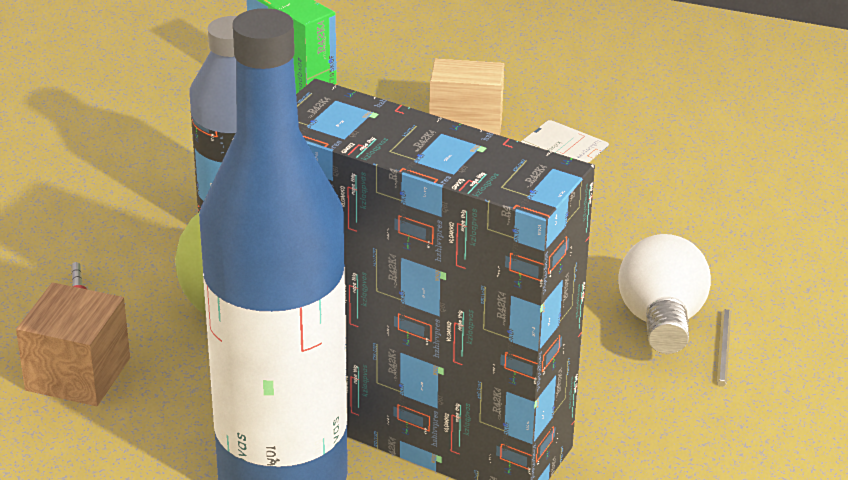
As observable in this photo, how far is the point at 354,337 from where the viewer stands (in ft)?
3.544

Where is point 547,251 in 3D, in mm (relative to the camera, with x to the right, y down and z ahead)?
(64, 6, 979)

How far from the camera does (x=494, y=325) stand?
1020 mm

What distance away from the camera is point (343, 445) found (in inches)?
42.49

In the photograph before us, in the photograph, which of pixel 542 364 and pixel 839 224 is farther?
pixel 839 224

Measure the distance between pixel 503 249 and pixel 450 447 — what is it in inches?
6.12

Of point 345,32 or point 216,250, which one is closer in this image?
point 216,250

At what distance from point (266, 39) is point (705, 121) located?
22.79 inches

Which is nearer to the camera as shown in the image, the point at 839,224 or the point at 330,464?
the point at 330,464

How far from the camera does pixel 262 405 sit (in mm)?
1026

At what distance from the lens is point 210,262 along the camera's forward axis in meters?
0.988

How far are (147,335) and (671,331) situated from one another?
33.2cm

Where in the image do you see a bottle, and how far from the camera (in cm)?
[274, 279], 97.4 cm

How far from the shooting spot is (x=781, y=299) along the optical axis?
1244mm

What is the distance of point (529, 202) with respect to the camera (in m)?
0.975

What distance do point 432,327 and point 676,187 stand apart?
14.19 inches

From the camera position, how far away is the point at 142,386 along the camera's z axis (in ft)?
3.825

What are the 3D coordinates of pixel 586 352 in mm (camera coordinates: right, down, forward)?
(103, 71, 1197)

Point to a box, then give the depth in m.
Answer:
(455, 285), 1.019 m
